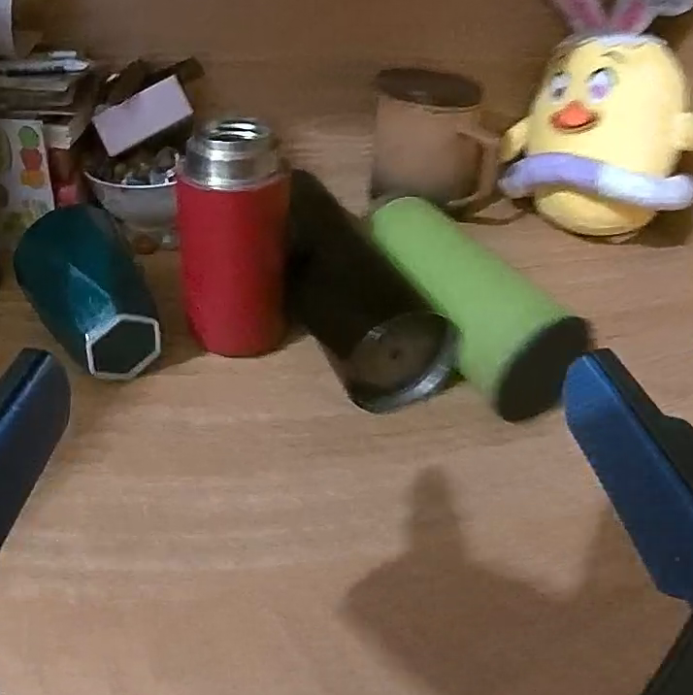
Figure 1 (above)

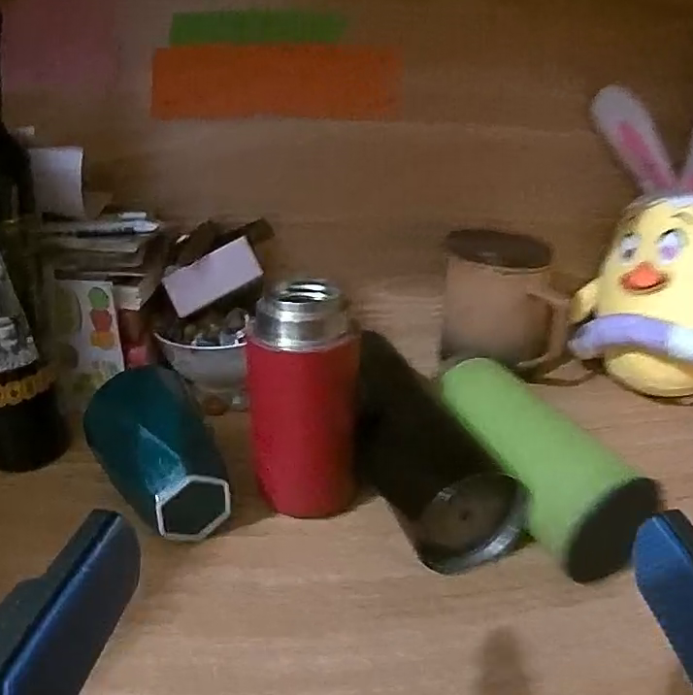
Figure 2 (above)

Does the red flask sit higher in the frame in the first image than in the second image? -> yes
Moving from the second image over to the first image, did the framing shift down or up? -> down
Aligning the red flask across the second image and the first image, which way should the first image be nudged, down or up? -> down
